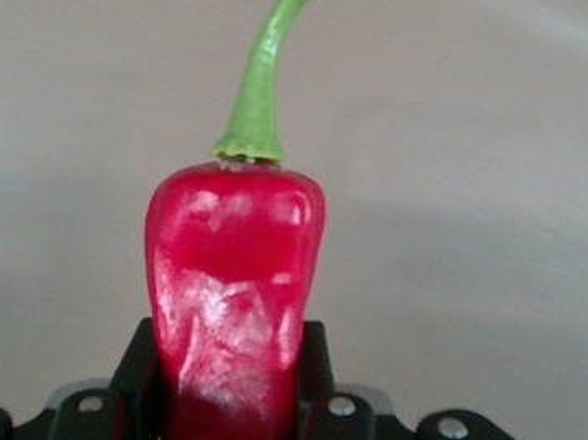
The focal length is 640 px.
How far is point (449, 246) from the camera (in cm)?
29.6
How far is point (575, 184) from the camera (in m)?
0.305
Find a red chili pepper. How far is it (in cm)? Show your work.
Pixel: (233, 275)
Edges: (145, 238), (318, 250)
Size in the image = sqrt((318 - 145)**2 + (250 - 238)**2) = 173 px
Real size ~ 3.5 cm
Depth = focal length * real size / size in the image = 640 * 3.5 / 173 = 12.9 cm
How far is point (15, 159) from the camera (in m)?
0.282
